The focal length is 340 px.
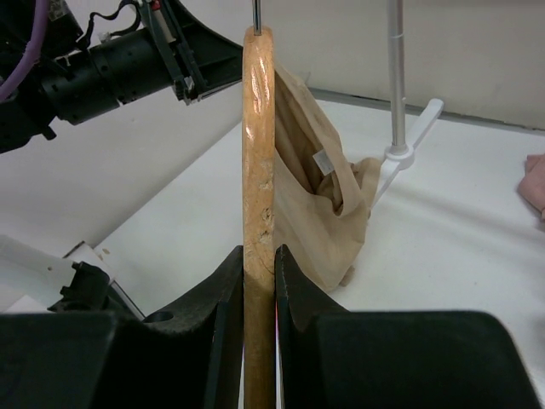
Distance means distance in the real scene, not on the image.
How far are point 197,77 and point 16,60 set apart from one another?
0.145m

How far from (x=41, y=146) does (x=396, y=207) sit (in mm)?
720

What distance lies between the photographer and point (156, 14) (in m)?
0.295

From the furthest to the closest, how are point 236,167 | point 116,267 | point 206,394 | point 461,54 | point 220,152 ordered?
point 220,152
point 236,167
point 116,267
point 461,54
point 206,394

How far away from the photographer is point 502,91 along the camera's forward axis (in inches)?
25.62

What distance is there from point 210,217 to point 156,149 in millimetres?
267

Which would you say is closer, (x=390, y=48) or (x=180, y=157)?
(x=390, y=48)

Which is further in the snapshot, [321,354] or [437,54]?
[437,54]

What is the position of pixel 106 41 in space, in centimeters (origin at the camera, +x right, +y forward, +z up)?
(-15.3, 30.5, 15.2)

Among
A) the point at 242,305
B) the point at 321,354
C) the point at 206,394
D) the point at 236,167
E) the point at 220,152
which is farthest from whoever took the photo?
the point at 220,152

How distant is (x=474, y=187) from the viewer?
0.584 meters

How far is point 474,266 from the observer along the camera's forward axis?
0.491m

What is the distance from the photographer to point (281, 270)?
0.109m

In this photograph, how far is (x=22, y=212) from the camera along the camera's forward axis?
2.323 ft

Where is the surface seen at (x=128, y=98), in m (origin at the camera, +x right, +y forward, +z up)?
(-0.140, 0.321, 0.104)

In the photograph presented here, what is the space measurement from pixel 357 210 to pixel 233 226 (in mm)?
305

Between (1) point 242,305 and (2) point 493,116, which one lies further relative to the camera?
(2) point 493,116

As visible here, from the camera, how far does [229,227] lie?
0.708m

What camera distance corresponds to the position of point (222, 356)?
0.074 m

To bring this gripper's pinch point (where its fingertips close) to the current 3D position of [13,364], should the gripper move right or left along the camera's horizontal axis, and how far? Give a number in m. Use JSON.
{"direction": "left", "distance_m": 0.019}

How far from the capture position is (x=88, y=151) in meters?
0.759

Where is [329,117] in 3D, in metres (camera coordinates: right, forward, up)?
(0.145, 0.870, 0.232)

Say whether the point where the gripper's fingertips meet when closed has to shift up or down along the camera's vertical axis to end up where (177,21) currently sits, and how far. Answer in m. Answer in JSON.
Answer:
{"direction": "up", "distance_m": 0.188}

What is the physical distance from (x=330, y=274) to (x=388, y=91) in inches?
21.94

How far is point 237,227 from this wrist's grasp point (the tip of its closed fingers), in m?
0.559

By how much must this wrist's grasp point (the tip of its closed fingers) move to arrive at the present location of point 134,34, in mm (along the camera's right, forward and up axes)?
(-122, 154, 176)

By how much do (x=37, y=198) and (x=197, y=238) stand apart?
0.359 meters
